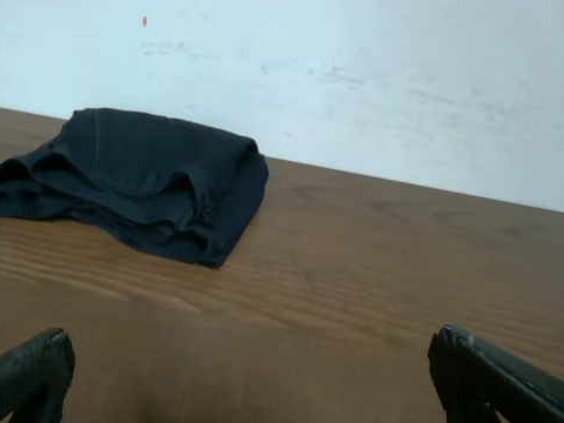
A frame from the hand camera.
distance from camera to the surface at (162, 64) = 54 cm
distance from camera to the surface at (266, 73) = 55 cm
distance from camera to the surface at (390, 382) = 30 cm
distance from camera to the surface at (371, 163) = 62 cm
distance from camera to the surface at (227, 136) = 50 cm
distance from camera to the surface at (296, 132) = 60 cm
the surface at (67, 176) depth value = 38 cm
